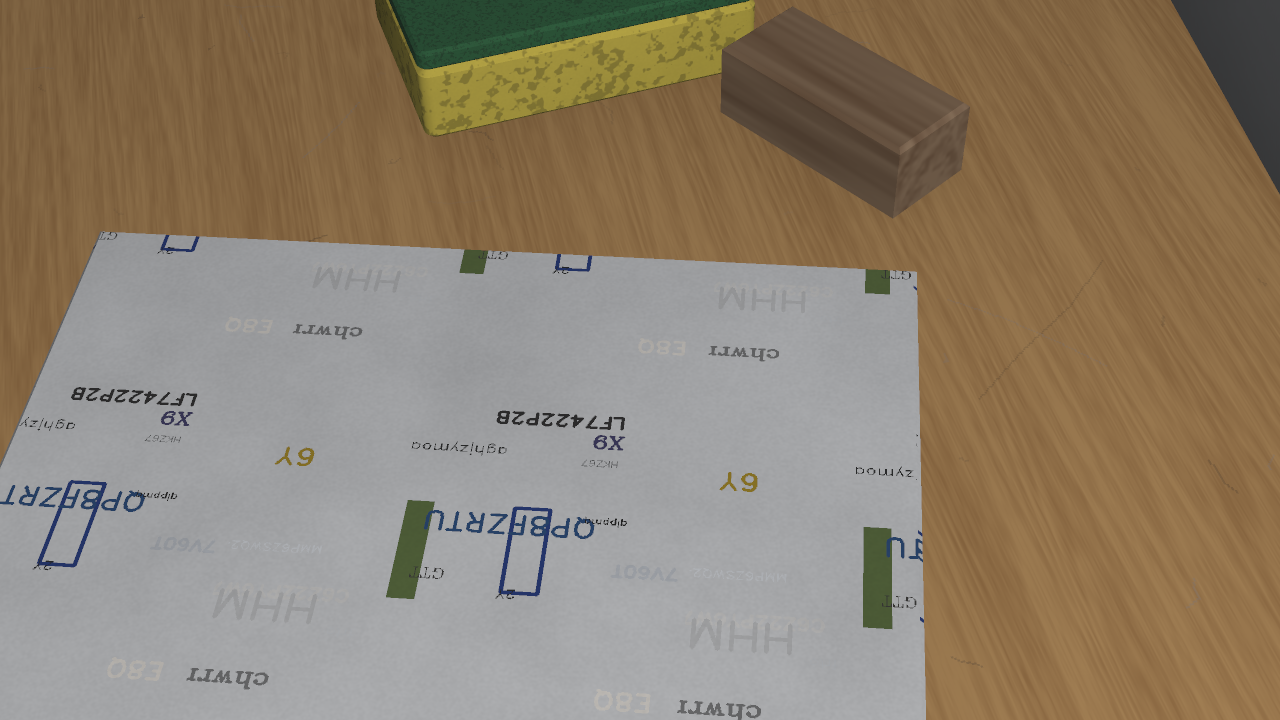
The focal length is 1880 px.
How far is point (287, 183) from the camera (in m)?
0.51
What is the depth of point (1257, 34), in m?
0.50
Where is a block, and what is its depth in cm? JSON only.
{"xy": [844, 110], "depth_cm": 48.6}
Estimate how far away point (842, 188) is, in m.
0.50
